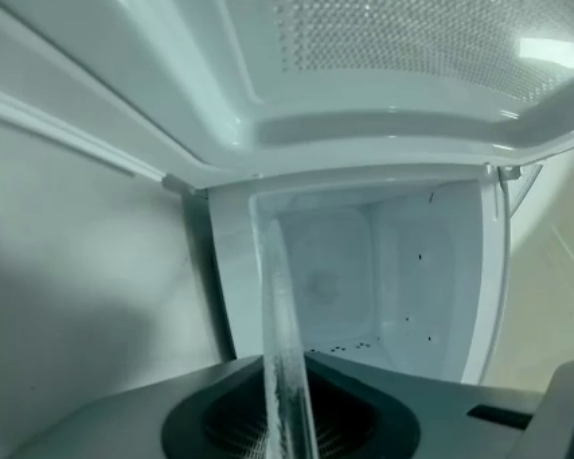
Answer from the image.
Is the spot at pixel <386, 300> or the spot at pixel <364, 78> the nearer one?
the spot at pixel <364, 78>

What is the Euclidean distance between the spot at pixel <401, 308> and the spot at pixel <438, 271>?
5.4 inches

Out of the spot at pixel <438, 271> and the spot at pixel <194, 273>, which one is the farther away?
the spot at pixel <438, 271>

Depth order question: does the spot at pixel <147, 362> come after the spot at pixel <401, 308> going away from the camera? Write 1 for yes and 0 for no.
0

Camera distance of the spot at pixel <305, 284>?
15.3 inches

